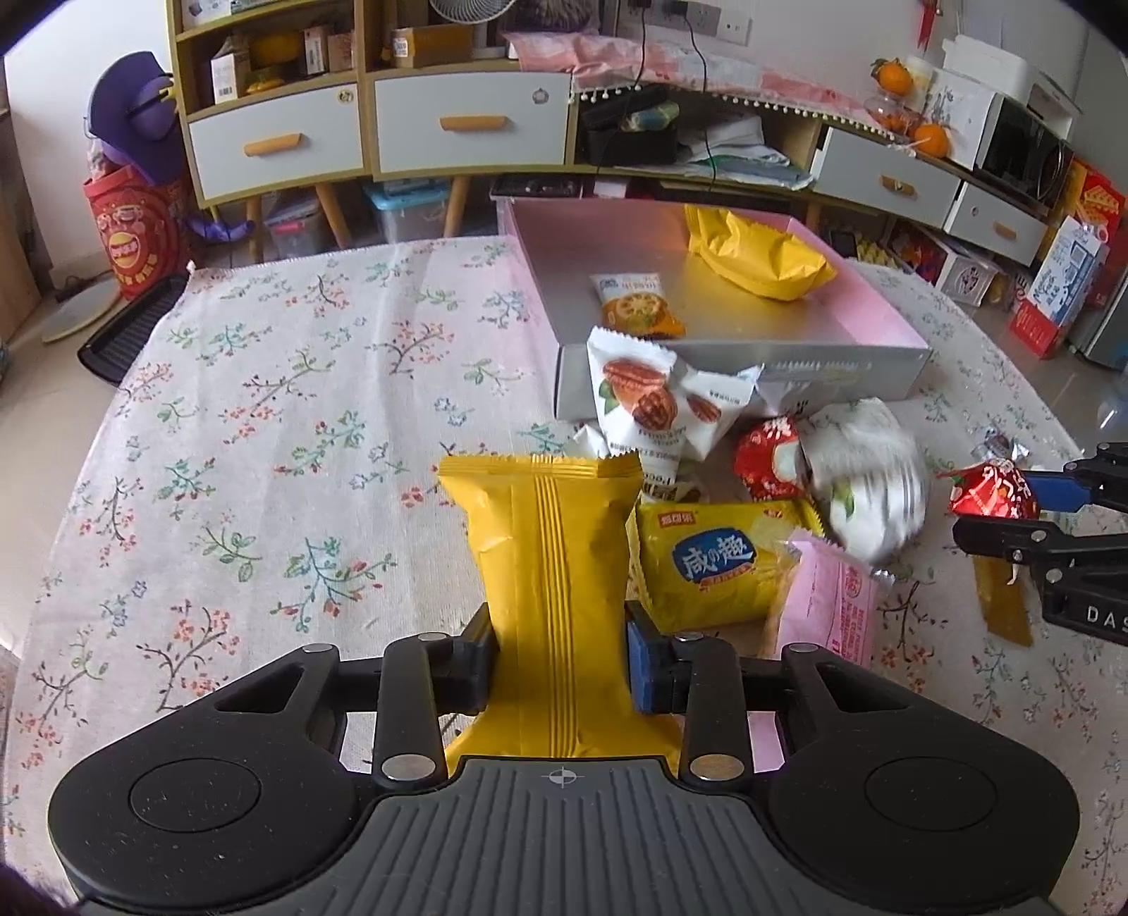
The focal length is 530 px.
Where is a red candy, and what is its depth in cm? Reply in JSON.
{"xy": [769, 462], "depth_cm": 21.4}
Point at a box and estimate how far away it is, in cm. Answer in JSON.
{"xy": [424, 46], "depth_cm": 67.0}
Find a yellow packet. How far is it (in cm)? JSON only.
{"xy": [706, 567], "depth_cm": 19.7}
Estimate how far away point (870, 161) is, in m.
0.89
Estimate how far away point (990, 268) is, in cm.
109.3
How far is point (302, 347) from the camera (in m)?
0.30
